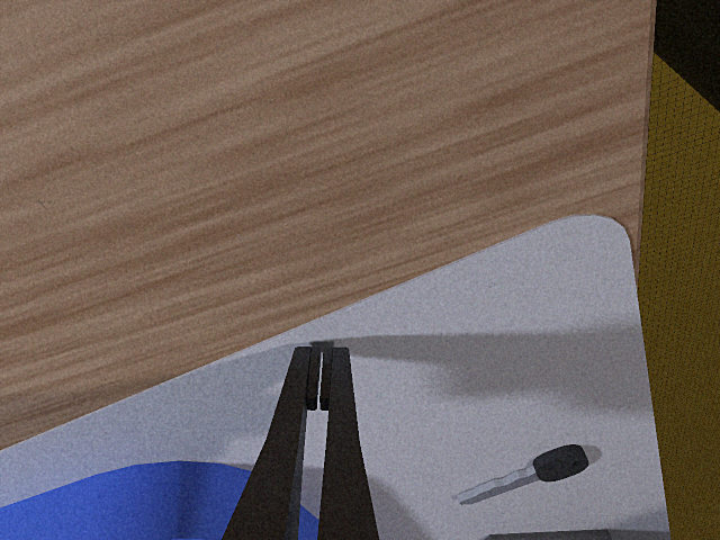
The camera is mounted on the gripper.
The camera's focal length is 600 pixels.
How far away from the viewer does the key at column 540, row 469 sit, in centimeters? 21.1 centimeters
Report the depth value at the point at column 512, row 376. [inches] 6.8 inches
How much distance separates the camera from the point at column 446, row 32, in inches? 3.8 inches
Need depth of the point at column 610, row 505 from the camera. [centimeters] 25.8 centimeters
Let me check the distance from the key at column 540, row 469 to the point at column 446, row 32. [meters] 0.165 meters
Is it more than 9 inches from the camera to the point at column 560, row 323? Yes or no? no
